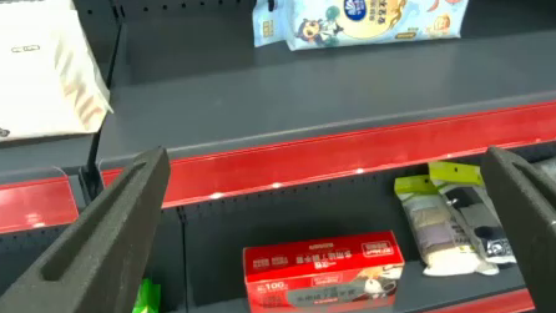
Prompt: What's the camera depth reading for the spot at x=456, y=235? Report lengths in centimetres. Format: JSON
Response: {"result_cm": 73.3}

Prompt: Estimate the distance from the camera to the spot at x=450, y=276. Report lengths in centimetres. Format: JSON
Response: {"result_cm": 70.5}

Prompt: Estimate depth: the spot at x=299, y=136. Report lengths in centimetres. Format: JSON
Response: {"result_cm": 36.2}

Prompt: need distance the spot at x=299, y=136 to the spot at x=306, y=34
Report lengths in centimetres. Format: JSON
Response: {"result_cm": 16.2}

